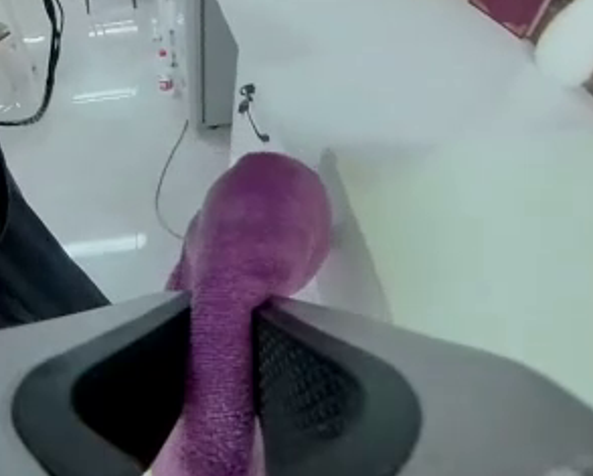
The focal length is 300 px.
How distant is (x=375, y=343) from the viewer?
0.258 feet

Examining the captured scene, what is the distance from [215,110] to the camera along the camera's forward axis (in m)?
1.07

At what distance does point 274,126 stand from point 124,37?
1.86 metres

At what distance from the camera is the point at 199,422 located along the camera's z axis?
0.10m

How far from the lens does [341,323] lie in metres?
0.09

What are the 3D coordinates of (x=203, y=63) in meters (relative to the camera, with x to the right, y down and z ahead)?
(-0.296, -0.569, 0.861)

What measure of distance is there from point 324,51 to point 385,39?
0.11 m

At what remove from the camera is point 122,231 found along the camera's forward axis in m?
0.94

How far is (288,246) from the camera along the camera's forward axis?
0.11 meters

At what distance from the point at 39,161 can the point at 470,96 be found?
55.78 inches

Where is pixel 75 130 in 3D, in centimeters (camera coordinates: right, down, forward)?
(-95.6, -42.3, 104.7)

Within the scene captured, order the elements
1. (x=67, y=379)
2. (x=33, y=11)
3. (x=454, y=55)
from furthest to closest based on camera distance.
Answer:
(x=33, y=11)
(x=454, y=55)
(x=67, y=379)

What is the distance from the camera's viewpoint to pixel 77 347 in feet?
0.20

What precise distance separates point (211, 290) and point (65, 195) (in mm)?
1181

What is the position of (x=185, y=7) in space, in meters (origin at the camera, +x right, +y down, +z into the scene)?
(-0.306, -0.664, 0.674)

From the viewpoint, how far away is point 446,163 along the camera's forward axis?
26.3 cm

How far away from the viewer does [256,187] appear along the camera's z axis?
0.382ft

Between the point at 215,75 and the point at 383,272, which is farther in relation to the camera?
the point at 215,75

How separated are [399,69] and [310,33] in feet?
0.39

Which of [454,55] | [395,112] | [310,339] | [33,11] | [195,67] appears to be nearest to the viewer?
[310,339]

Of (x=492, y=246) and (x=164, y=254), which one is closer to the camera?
(x=492, y=246)

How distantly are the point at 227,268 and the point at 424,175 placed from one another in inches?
8.10
